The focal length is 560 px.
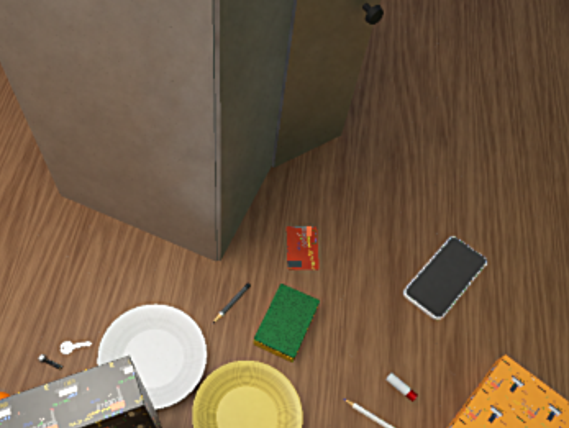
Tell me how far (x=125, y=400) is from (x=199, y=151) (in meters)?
0.328

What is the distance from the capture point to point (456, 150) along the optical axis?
113.1cm

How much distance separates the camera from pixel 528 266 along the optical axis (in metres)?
1.006

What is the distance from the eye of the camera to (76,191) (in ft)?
3.104

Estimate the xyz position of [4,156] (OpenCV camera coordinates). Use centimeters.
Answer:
(-53.5, -11.1, 102.2)

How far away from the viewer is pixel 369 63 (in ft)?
4.061

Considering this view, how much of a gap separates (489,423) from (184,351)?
46.1 cm

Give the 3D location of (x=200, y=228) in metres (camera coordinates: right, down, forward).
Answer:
(-0.133, 0.023, 0.875)

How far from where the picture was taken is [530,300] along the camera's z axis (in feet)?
3.184

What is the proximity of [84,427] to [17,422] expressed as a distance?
6.5 cm

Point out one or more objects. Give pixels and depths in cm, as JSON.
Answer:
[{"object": "phone", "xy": [445, 277], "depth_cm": 96.8}, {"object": "card", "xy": [302, 248], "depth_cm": 97.9}]

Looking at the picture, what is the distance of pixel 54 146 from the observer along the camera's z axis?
0.849 meters

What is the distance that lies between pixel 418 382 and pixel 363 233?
273 millimetres

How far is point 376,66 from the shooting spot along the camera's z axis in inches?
48.59

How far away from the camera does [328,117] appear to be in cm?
103.9
